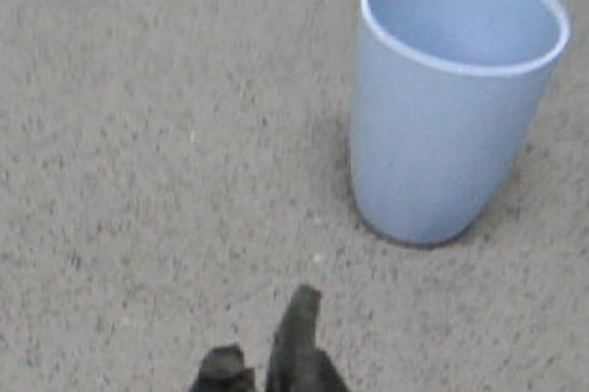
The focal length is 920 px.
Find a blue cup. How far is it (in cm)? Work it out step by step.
Location: (460, 45)
Opposite edges: (354, 60), (523, 136)
Size in pixels = √((523 − 354)² + (136 − 60)²) = 185 px
Physical size ≈ 7.2 cm
Depth = focal length × physical size ÷ size in pixels = 920 × 7.2 ÷ 185 = 35.8 cm
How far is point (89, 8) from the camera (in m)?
0.516
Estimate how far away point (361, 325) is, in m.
0.369
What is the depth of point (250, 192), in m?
0.420
